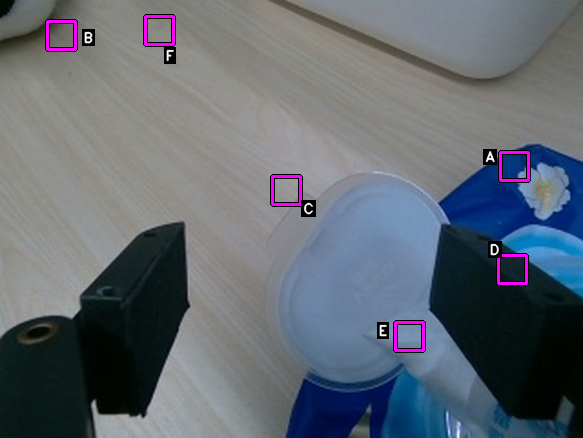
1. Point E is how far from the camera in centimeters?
Approximately 13.7 cm.
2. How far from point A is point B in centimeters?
Roughly 36.2 cm in a straight line.
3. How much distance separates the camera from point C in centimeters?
Maybe 23.5 cm.
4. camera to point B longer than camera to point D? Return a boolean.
true
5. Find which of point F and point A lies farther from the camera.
The more distant is point F.
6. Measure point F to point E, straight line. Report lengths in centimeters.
Around 31.3 cm.
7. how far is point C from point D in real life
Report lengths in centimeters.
Around 16.7 cm, point to point.
